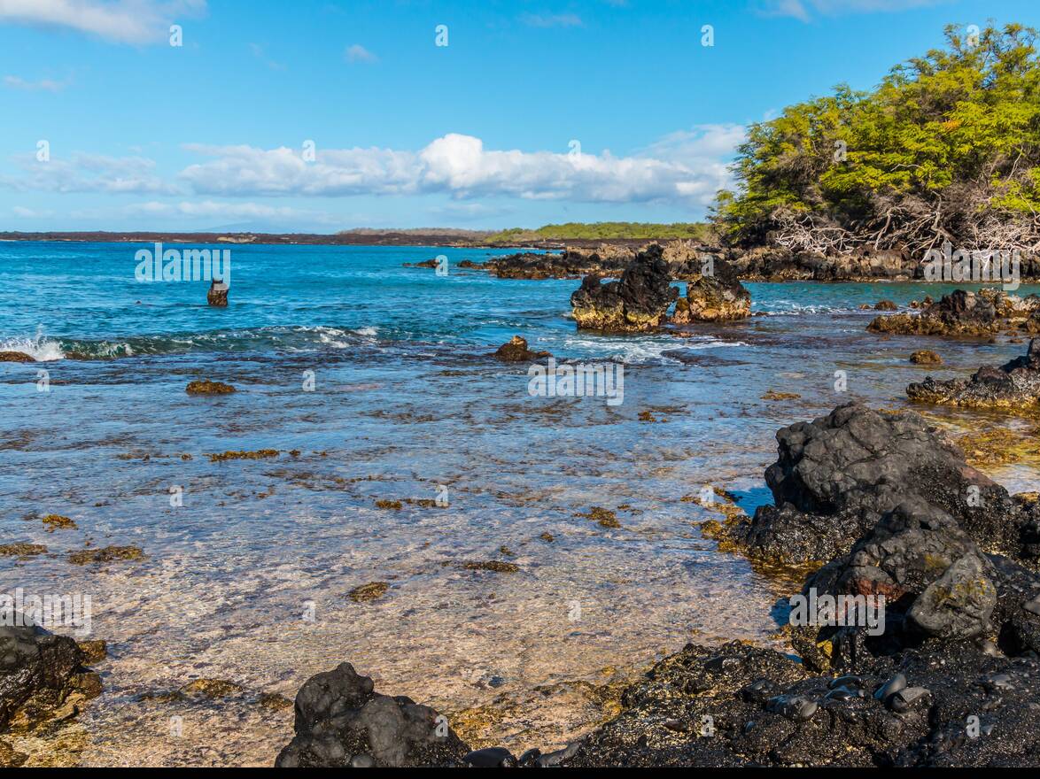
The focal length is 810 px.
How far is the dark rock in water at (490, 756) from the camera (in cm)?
439.8
